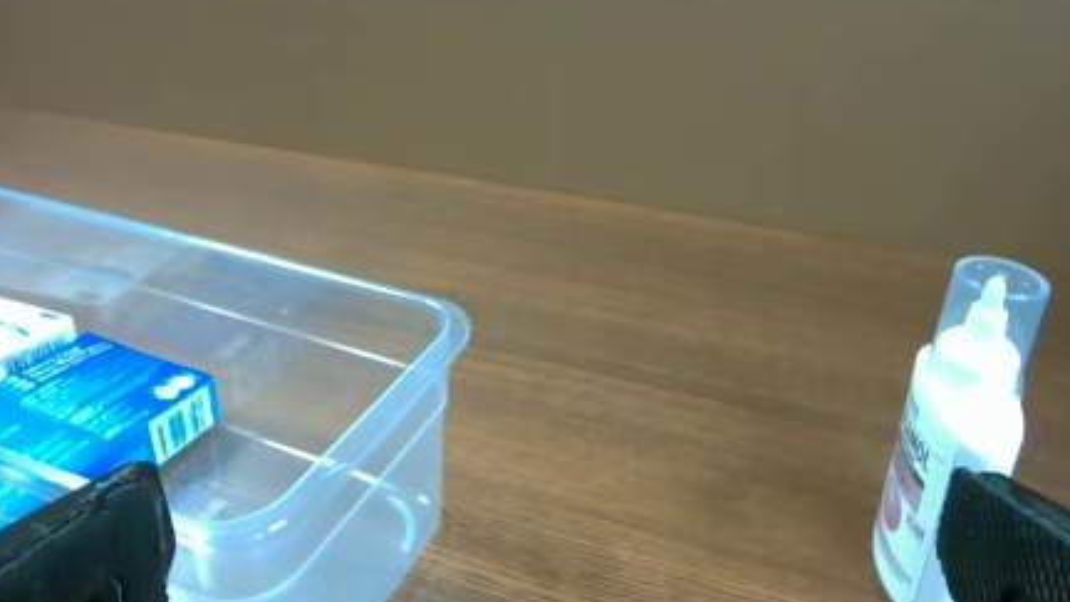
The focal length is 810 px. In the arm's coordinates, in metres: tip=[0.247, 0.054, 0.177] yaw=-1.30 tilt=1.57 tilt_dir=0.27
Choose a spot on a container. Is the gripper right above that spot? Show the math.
Container: at (305, 484)
Spot straight below the gripper: below the image
Offset right in the image: about -0.070 m
Offset up in the image: about 0.093 m
Image right, in the arm's axes = (cos(yaw), sin(yaw)) = (cos(-1.30), sin(-1.30)) = (0.267, -0.964)
Image up, in the arm's axes = (-sin(yaw), cos(yaw)) = (0.964, 0.267)
Move = offset right * image right + offset up * image up = -0.070 * (0.267, -0.964) + 0.093 * (0.964, 0.267) = (0.071, 0.092) m
New position = tip + move = (0.247, 0.054) + (0.071, 0.092) = (0.318, 0.146) m
Length of the move = sqrt(0.071^2 + 0.092^2) = 0.116 m
Lined up (within 0.02 m)? 0.116 >= 0.02, so no
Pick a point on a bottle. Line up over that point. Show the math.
Bottle: at (962, 432)
Spot straight below the gripper: below the image
Offset right in the image: about 0.131 m
Offset up in the image: about 0.141 m
Image right, in the arm's axes = (cos(yaw), sin(yaw)) = (cos(-1.30), sin(-1.30)) = (0.267, -0.964)
Image up, in the arm's axes = (-sin(yaw), cos(yaw)) = (0.964, 0.267)
Move = offset right * image right + offset up * image up = 0.131 * (0.267, -0.964) + 0.141 * (0.964, 0.267) = (0.171, -0.089) m
New position = tip + move = (0.247, 0.054) + (0.171, -0.089) = (0.418, -0.035) m
Length of the move = sqrt(0.171^2 + (-0.089)^2) = 0.193 m
Lined up before the move (within 0.02 m)? 0.193 >= 0.02, so no
